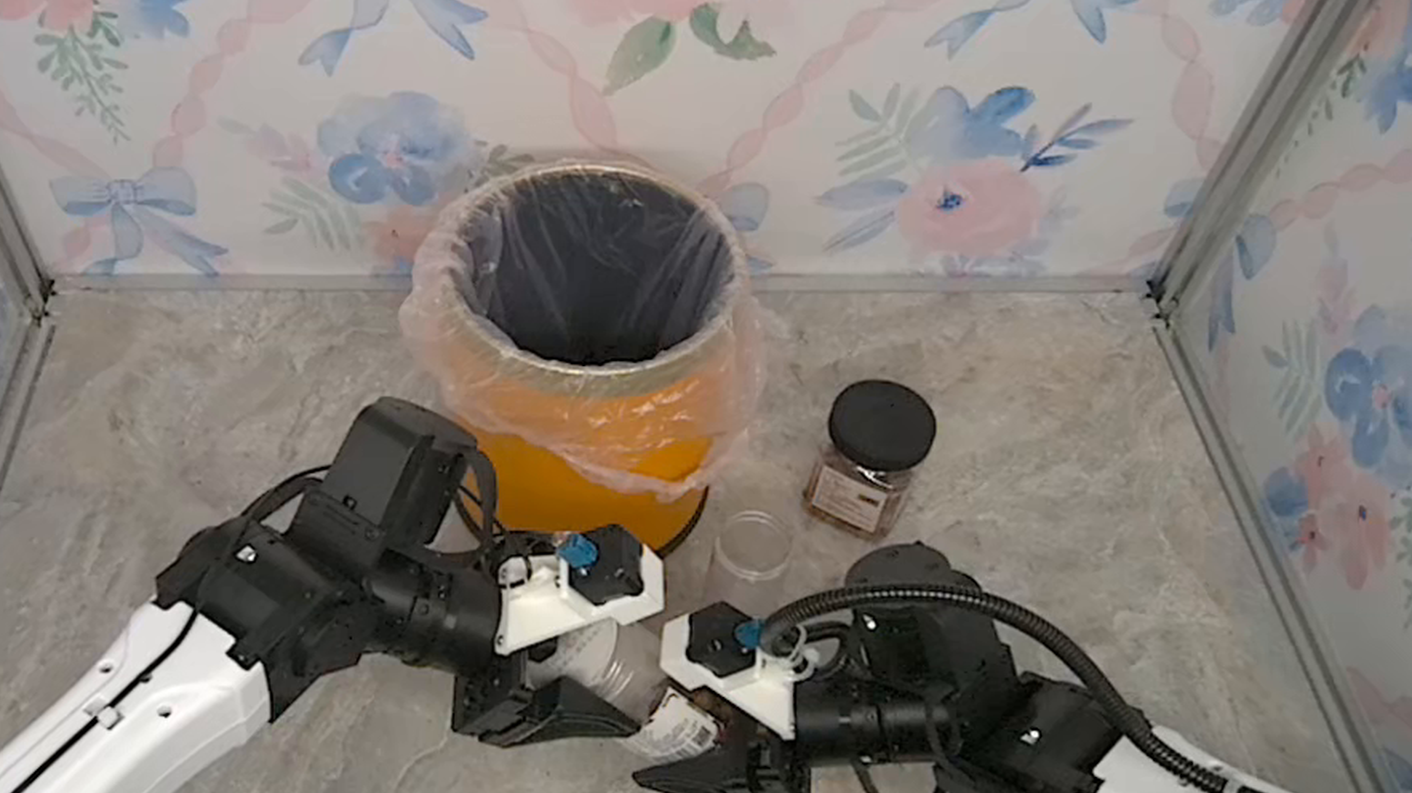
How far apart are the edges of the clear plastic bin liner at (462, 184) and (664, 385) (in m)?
0.237
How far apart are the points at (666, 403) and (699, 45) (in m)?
0.394
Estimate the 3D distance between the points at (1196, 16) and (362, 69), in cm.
73.3
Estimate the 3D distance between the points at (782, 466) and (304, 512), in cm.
61.0
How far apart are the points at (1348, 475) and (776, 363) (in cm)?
49.2
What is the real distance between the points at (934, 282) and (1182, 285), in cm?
25.0
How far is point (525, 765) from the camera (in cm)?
91.7
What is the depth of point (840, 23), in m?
1.049
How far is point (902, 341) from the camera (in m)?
1.193
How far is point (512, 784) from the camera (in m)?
0.905
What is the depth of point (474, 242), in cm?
90.8
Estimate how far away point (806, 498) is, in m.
1.049
